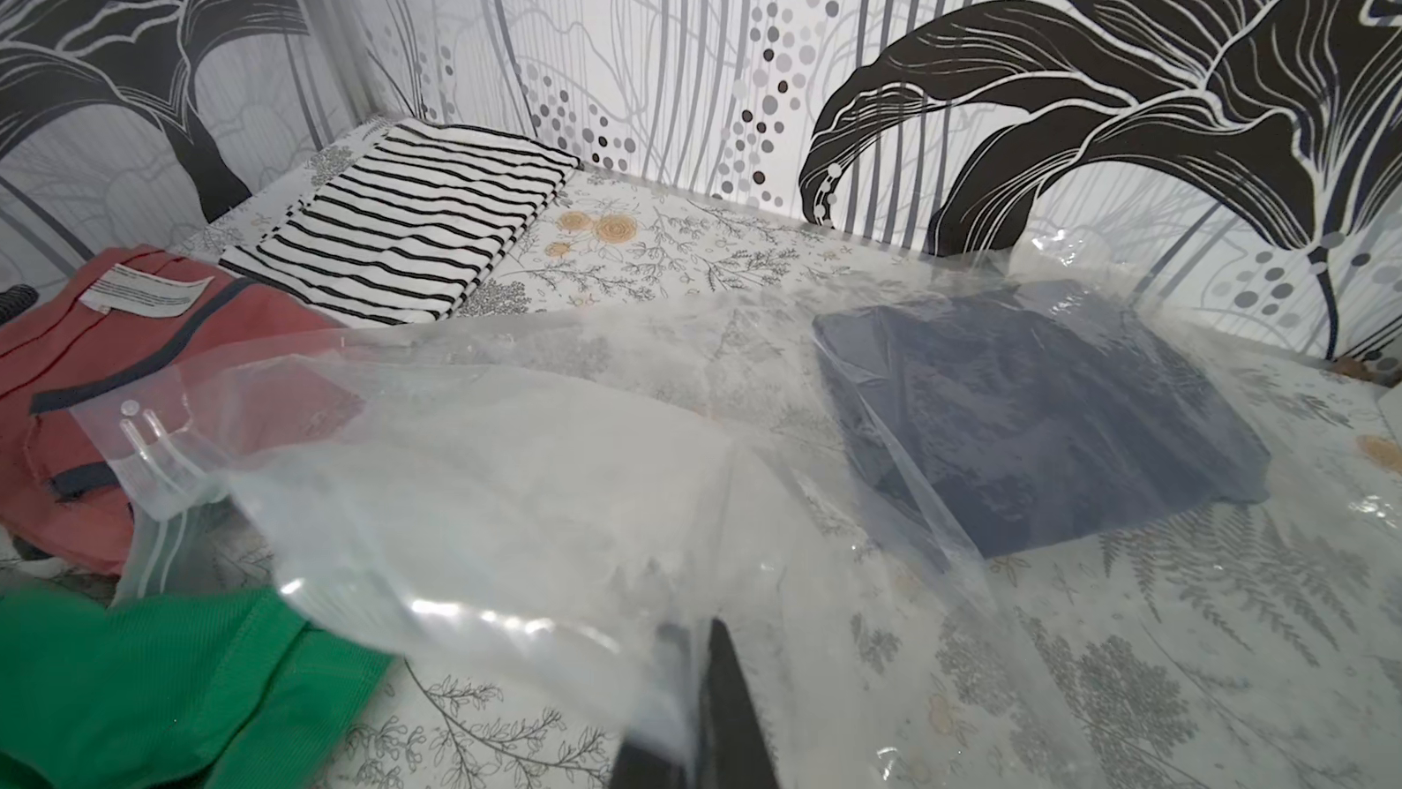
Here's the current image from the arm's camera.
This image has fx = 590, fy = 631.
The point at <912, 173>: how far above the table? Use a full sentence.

Relative to the table, the height of the point at <912, 173> is 51 mm.

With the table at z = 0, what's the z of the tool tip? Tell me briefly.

The fingertips are 226 mm off the table.

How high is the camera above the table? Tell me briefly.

The lens's height over the table is 330 mm.

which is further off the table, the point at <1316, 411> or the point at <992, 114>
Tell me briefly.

The one that's higher is the point at <992, 114>.

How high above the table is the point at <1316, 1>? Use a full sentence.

Relative to the table, the height of the point at <1316, 1> is 209 mm.

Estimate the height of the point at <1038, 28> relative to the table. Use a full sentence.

Relative to the table, the height of the point at <1038, 28> is 172 mm.

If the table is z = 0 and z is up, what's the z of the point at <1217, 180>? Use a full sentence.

Relative to the table, the height of the point at <1217, 180> is 97 mm.

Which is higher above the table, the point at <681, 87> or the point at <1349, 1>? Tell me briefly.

The one that's higher is the point at <1349, 1>.

